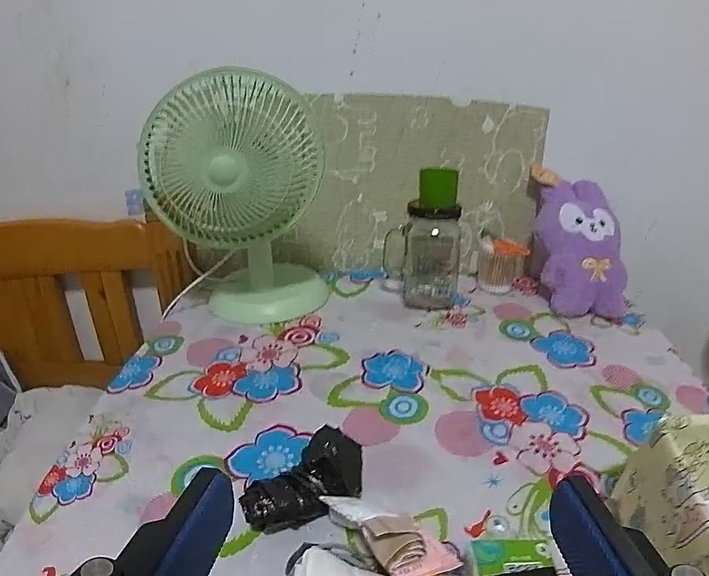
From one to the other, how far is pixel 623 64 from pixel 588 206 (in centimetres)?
25.4

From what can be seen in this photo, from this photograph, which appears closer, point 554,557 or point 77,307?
point 554,557

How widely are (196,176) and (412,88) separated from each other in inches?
13.77

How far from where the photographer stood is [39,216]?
74.4cm

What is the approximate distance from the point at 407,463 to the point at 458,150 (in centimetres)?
48.9

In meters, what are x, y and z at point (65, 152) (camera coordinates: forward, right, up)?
(0.698, -0.505, 0.252)

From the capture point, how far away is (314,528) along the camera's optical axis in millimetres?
312

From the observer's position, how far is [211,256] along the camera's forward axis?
0.78 m

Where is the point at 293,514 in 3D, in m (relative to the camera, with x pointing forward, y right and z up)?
(0.300, -0.045, -0.155)

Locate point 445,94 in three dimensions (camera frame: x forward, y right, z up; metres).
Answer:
(0.658, 0.130, 0.292)

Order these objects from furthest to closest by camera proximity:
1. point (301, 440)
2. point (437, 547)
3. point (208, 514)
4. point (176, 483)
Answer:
point (301, 440)
point (176, 483)
point (437, 547)
point (208, 514)

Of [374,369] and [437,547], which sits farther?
[374,369]

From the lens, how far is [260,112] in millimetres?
468

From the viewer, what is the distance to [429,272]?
0.62m

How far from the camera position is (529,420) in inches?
16.46

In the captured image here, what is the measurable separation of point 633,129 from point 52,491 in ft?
2.95

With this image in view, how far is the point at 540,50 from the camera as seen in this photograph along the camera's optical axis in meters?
0.62

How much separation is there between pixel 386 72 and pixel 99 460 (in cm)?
61.3

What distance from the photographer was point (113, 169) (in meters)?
0.71

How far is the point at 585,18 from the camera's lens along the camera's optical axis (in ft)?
1.92

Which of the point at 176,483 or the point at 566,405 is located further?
the point at 566,405

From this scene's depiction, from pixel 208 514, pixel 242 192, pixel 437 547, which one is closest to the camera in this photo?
pixel 208 514

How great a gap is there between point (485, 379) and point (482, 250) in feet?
0.84
